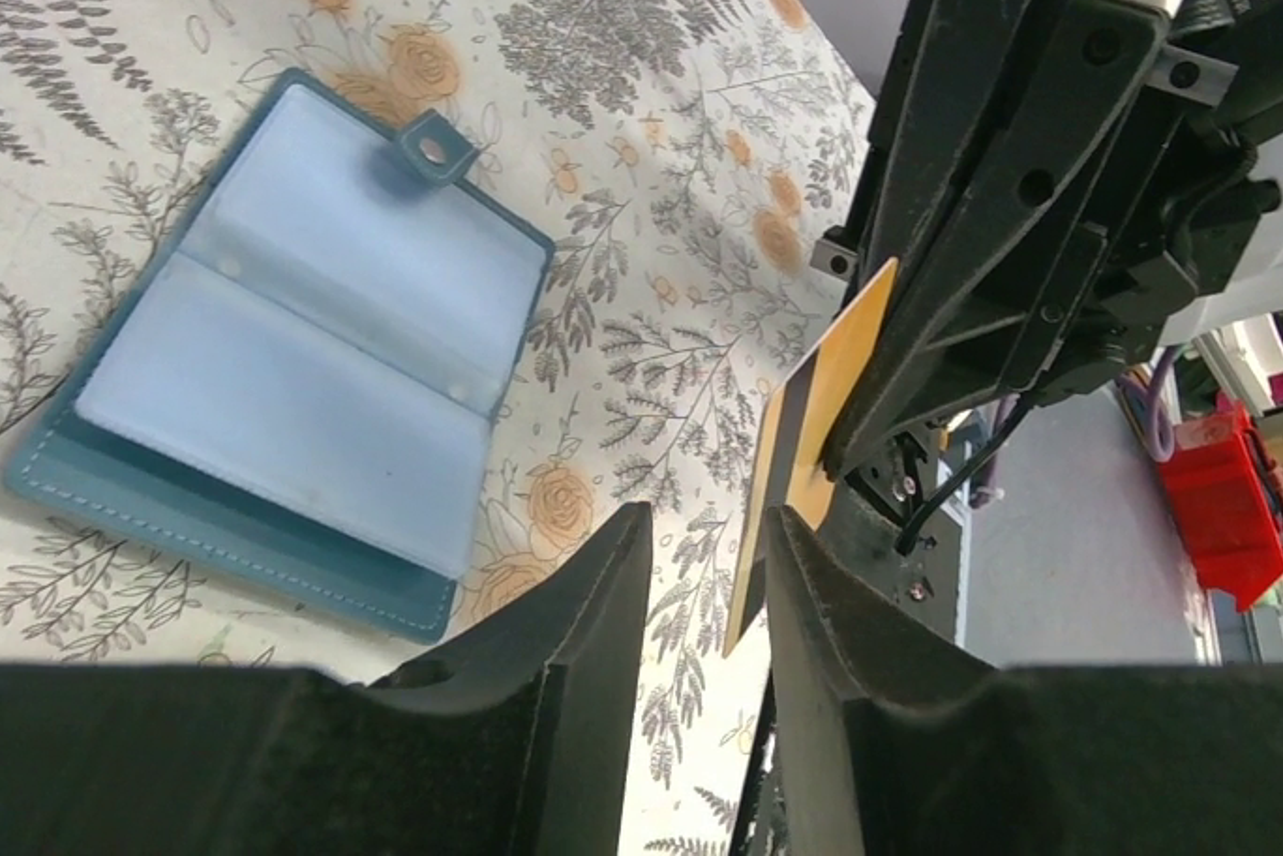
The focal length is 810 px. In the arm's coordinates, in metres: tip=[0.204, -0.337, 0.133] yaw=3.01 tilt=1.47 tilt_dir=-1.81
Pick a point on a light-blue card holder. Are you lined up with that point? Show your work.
Light-blue card holder: pixel (261, 434)
Spot straight below the gripper: (404, 644)
Gap right in the picture: about -0.056 m
Gap up in the picture: about 0.034 m
Picture right, in the arm's axes = (cos(yaw), sin(yaw)) = (cos(3.01), sin(3.01)) = (-0.991, 0.131)
Picture up, in the arm's axes = (-sin(yaw), cos(yaw)) = (-0.131, -0.991)
Move = gap right * picture right + gap up * picture up = -0.056 * (-0.991, 0.131) + 0.034 * (-0.131, -0.991) = (0.051, -0.041) m
Goal = tip + move = (0.204, -0.337) + (0.051, -0.041) = (0.255, -0.378) m
Distance to move = sqrt(0.051^2 + (-0.041)^2) = 0.065 m
Lined up (within 0.02 m)? 0.065 >= 0.02, so no
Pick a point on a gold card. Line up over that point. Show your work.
Gold card: pixel (801, 410)
Spot straight below the gripper: (404, 644)
Gap right in the picture: about 0.006 m
Gap up in the picture: about 0.017 m
Picture right, in the arm's axes = (cos(yaw), sin(yaw)) = (cos(3.01), sin(3.01)) = (-0.991, 0.131)
Picture up, in the arm's axes = (-sin(yaw), cos(yaw)) = (-0.131, -0.991)
Move = gap right * picture right + gap up * picture up = 0.006 * (-0.991, 0.131) + 0.017 * (-0.131, -0.991) = (-0.008, -0.016) m
Goal = tip + move = (0.204, -0.337) + (-0.008, -0.016) = (0.196, -0.353) m
Distance to move = sqrt((-0.008)^2 + (-0.016)^2) = 0.018 m
Lined up to begin with (within 0.02 m)? 0.018 < 0.02, so yes
